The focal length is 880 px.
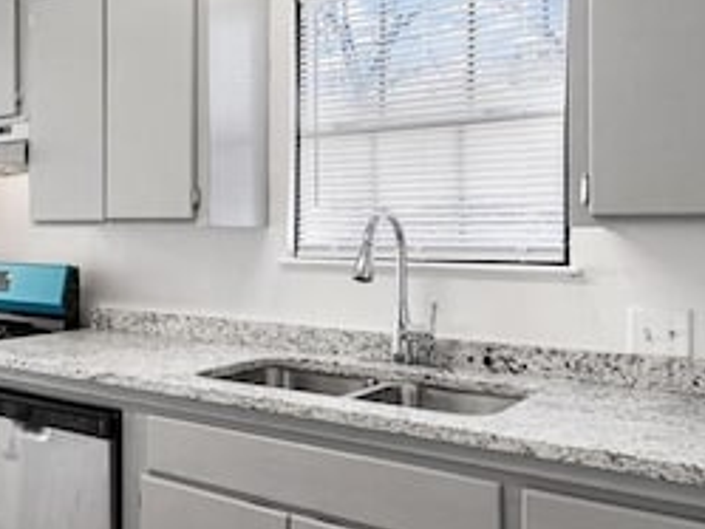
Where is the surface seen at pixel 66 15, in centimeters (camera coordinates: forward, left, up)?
(288, 98, 86)

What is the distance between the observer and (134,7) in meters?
2.72

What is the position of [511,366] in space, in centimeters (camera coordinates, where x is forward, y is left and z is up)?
(250, -40, -27)

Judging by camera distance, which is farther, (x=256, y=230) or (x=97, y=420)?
(x=256, y=230)

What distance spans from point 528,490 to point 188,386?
2.71ft

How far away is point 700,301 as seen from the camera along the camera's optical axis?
90.8 inches

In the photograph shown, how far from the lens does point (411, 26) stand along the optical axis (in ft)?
8.84

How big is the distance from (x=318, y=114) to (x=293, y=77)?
15cm

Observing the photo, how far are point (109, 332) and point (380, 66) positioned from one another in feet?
4.53

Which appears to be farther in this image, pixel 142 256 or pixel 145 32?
pixel 142 256

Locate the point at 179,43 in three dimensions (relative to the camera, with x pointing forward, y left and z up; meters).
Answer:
(2.64, 0.53, 0.68)

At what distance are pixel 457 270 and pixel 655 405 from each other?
671 millimetres

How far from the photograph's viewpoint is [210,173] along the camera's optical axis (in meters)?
2.66

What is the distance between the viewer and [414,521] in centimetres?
187

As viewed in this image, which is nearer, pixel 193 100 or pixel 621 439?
pixel 621 439

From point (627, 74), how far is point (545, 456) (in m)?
0.86

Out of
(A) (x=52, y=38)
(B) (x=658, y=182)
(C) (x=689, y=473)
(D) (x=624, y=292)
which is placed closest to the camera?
(C) (x=689, y=473)

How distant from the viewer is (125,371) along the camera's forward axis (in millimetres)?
2304

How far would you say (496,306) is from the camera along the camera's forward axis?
2553 millimetres

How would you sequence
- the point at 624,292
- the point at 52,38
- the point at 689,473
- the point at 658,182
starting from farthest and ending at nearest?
the point at 52,38 > the point at 624,292 > the point at 658,182 > the point at 689,473

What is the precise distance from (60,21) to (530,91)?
1.55m

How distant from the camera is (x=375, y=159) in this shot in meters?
2.77

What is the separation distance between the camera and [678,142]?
79.3 inches
